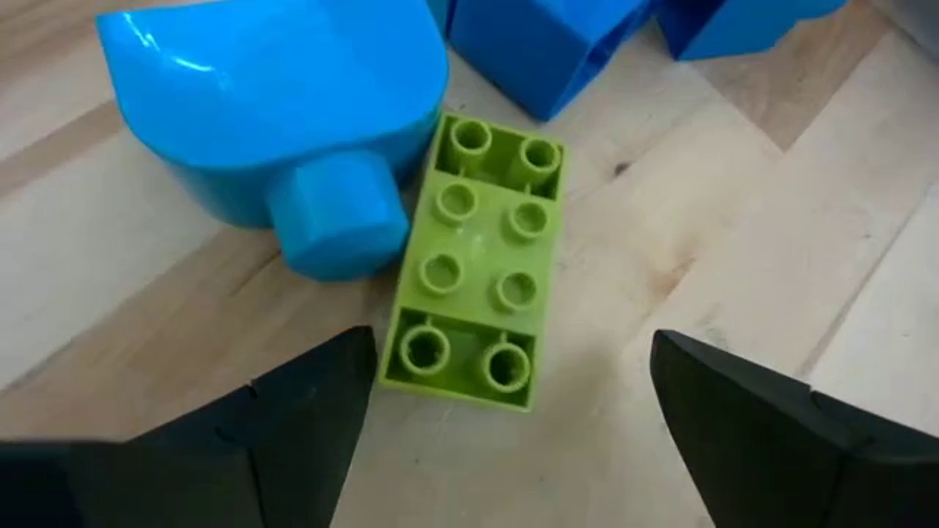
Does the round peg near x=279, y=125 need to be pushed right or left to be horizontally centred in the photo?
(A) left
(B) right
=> (B)
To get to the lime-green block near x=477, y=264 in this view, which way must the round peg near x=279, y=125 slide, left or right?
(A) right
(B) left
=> (A)
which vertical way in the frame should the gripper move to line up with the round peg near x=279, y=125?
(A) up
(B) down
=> (A)
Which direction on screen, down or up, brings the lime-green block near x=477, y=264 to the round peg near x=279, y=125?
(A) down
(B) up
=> (B)
